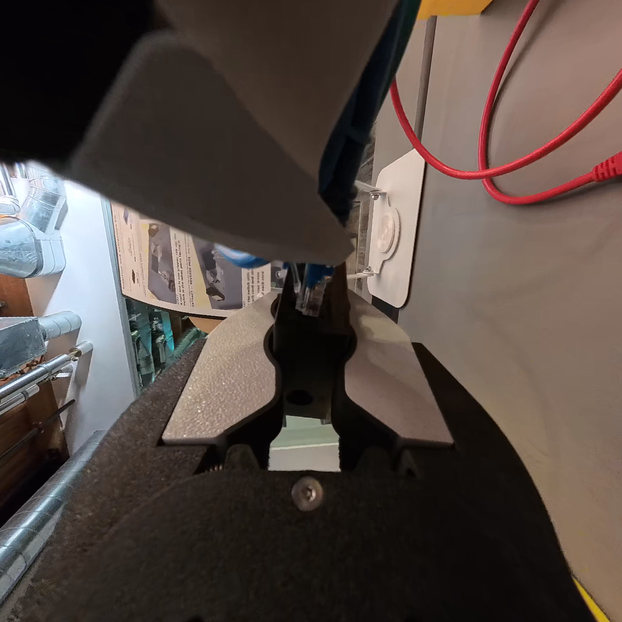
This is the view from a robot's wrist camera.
greater camera distance (the black switch at x=311, y=356, pixel x=394, y=290): Pixel x=394, y=290
greater camera distance (pixel x=226, y=239, pixel x=554, y=350): Pixel x=554, y=350
greater camera distance (pixel x=120, y=612, pixel x=68, y=320): Pixel x=68, y=320
greater camera distance (pixel x=296, y=348, pixel x=417, y=435): Pixel x=296, y=348
